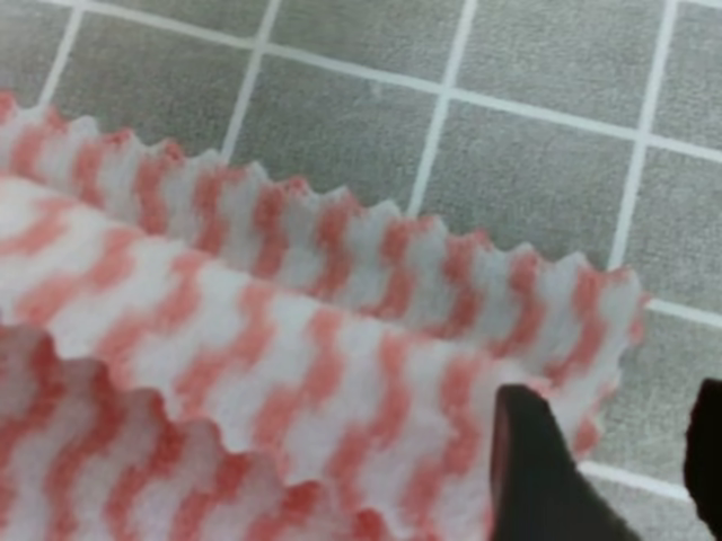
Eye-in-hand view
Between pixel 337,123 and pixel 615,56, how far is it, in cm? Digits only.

8.0

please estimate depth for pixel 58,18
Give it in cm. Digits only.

19.7

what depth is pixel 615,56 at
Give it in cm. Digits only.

19.5

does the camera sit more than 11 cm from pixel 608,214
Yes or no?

Yes.

